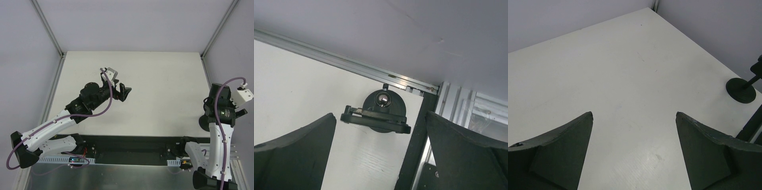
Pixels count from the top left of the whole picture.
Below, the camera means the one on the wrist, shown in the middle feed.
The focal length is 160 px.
### I need to center on the brushed aluminium rail at column 333, row 59. Shift left or right? Tell me briefly.
Left, as far as I can tell.

### remaining end effector advance to the brushed aluminium rail at column 333, row 59 in cm? Tell me briefly.
29.6 cm along the approach axis.

